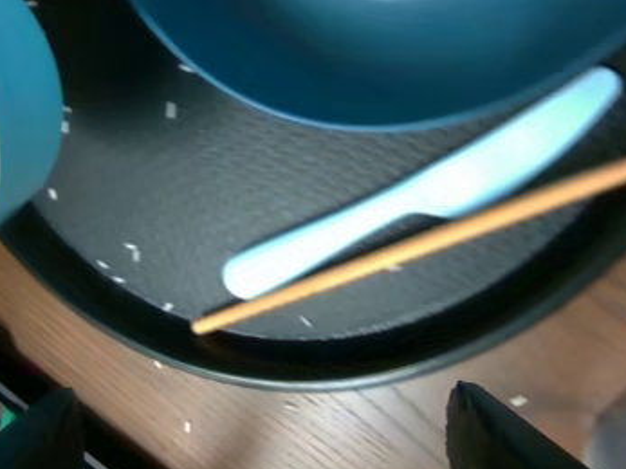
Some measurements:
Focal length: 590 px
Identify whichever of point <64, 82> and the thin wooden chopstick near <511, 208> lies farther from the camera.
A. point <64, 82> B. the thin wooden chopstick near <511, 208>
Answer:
A
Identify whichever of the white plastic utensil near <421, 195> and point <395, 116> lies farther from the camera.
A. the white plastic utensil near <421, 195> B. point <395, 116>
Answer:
A
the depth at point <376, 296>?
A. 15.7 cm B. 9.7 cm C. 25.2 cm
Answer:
C
